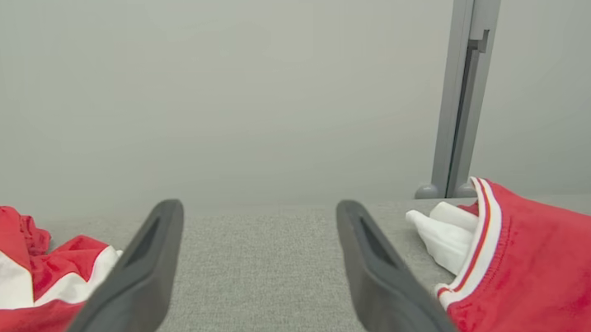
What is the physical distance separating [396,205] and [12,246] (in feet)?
1.16

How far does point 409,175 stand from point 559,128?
257mm

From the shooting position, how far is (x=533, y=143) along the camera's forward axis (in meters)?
0.71

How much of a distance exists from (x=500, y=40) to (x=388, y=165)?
25.8cm

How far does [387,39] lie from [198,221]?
41.7 centimetres

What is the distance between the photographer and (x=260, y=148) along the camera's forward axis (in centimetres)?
70.6

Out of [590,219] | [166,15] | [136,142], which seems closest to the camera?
[590,219]

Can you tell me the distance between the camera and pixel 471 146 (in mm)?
714

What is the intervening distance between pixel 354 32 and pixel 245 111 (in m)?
0.21

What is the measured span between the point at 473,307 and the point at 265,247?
17.0 cm

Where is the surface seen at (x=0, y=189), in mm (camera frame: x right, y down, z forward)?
(-568, 44, 730)

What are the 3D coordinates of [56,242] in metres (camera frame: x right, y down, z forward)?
(-0.240, 0.077, 0.384)

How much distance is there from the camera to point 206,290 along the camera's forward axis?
0.30m

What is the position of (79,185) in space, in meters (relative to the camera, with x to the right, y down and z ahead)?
(-0.406, 0.038, 0.729)

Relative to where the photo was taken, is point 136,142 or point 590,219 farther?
point 136,142

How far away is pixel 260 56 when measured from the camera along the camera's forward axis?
646mm

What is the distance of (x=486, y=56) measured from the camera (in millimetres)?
655

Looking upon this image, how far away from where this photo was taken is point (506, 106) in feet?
2.25

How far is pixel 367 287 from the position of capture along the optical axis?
0.08 meters

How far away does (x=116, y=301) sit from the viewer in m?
0.07

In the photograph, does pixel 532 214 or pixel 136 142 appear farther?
pixel 136 142

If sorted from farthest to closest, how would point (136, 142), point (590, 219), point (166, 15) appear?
1. point (136, 142)
2. point (166, 15)
3. point (590, 219)

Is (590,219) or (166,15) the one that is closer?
(590,219)
